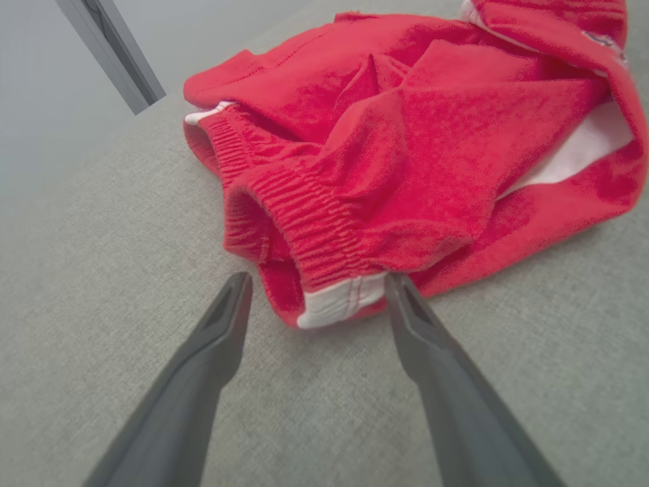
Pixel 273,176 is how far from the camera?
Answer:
10.1 cm
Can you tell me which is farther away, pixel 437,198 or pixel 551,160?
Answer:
Pixel 551,160
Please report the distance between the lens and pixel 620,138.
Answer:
13.6 cm
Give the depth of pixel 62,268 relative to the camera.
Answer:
19.5 cm
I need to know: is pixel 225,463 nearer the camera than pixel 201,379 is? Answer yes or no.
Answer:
No
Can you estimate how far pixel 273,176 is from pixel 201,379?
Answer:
5.8 cm
